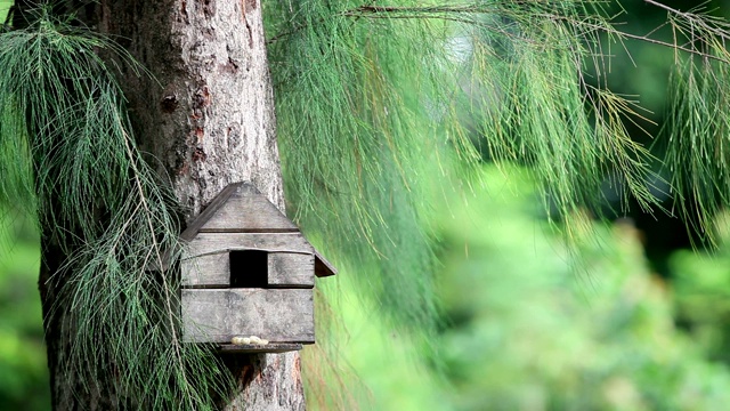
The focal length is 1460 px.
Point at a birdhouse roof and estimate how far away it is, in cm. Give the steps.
Position in the image: (248, 219)
Opposite edges: (208, 206), (335, 270)
Apparent span = √((335 - 208)² + (270 - 206)²) = 142 px
True span ≈ 19.0 cm
Depth = focal length · true span / apparent span = 1460 · 19.0 / 142 = 195.4 cm
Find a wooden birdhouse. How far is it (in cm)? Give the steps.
Position in the image: (248, 276)
Opposite edges: (228, 186), (265, 351)
Apparent span = √((265 - 228)² + (351 - 186)²) = 169 px
True span ≈ 22.4 cm
Depth = focal length · true span / apparent span = 1460 · 22.4 / 169 = 193.5 cm
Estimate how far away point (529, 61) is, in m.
2.113
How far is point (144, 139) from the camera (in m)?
1.995
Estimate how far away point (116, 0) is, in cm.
200.7
